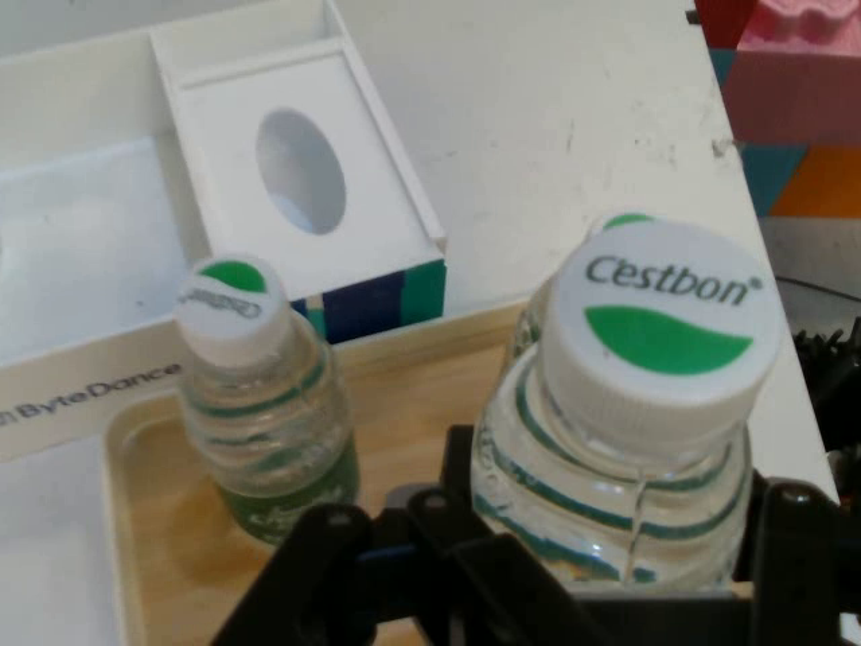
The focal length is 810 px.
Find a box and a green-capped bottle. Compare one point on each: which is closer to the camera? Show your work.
Box: pixel (148, 158), depth ≈ 51.1 cm
Green-capped bottle: pixel (264, 397), depth ≈ 25.6 cm
Compare the depths: 25.6 < 51.1
Closer to the camera: green-capped bottle
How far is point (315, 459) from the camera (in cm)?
29.0
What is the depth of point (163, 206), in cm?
49.1
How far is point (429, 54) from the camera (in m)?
0.570
